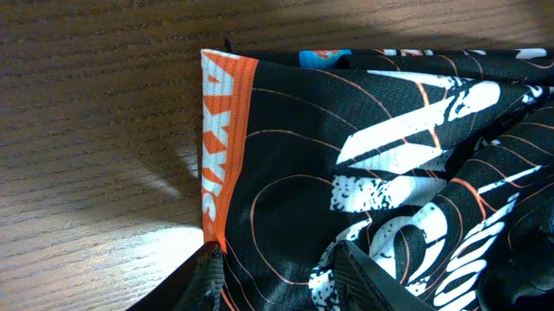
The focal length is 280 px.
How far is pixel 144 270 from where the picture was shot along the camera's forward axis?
0.104m

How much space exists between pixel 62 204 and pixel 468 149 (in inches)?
5.42

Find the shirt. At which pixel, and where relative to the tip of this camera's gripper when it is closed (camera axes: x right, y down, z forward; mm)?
(286,130), offset (3, -41, -13)

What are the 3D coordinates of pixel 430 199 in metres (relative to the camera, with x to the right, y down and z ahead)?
(0.054, 0.016, 0.101)

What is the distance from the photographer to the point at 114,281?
0.336 feet

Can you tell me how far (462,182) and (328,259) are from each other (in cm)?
5.2

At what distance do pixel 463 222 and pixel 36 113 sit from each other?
0.442ft

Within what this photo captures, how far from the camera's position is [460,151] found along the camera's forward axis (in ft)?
0.327

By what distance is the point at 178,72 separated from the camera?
8.2 centimetres

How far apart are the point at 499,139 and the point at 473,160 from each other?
0.014 meters

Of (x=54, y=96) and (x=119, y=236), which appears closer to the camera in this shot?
(x=54, y=96)

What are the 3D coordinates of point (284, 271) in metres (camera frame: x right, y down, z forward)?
(0.002, 0.037, 0.089)

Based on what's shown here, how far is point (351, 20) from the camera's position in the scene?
91mm

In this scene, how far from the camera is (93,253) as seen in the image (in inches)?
3.77

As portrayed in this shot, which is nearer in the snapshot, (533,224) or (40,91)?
(40,91)

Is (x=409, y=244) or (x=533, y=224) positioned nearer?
(x=409, y=244)

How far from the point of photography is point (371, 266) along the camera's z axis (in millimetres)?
72

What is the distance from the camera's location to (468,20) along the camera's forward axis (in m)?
0.104
